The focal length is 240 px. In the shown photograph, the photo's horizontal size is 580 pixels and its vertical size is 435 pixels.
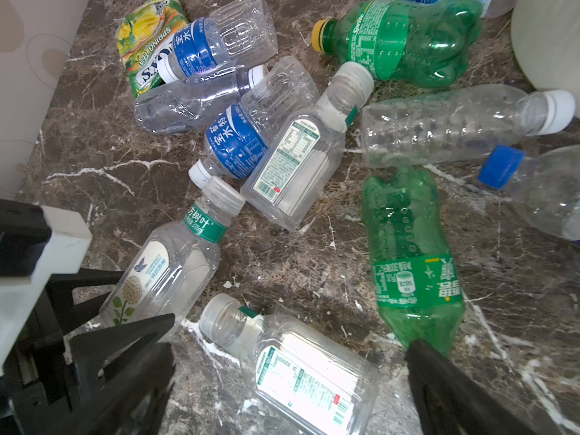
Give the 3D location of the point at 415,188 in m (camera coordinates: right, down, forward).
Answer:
(0.098, -0.021, 0.189)

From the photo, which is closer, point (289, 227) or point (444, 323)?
point (444, 323)

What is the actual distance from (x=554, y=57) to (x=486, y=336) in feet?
0.71

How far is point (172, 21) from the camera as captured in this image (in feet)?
1.19

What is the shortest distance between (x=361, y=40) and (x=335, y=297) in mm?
232

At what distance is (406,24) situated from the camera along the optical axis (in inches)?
8.11

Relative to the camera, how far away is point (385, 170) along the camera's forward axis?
9.81 inches

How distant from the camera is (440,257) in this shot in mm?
171

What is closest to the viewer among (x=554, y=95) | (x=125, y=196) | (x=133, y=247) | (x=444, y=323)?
(x=444, y=323)

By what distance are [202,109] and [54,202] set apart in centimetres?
34.0

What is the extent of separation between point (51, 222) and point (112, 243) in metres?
0.25

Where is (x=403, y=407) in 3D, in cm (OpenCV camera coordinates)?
(9.7, 15.3, 20.9)

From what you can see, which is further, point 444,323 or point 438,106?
point 438,106

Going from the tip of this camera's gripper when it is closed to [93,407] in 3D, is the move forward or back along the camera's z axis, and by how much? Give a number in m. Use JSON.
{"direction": "back", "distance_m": 0.031}

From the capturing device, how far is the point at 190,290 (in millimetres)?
232

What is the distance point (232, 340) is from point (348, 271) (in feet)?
0.41

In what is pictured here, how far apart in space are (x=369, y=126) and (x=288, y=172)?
3.13 inches

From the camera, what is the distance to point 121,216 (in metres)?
0.36

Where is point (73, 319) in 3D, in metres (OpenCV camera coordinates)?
(-0.194, 0.085, 0.218)

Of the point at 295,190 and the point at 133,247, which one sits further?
the point at 133,247

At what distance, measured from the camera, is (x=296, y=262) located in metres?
0.26

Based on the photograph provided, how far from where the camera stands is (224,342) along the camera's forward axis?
22.8 cm

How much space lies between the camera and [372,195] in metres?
0.20

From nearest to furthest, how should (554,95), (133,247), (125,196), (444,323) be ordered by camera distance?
(444,323) → (554,95) → (133,247) → (125,196)

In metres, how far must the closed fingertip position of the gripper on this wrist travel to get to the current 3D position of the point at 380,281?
0.12

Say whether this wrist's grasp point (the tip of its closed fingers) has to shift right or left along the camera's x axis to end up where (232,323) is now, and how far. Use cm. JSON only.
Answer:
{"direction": "left", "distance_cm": 5.2}

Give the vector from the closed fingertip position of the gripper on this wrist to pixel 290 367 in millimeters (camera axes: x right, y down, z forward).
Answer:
(1, 58, 93)
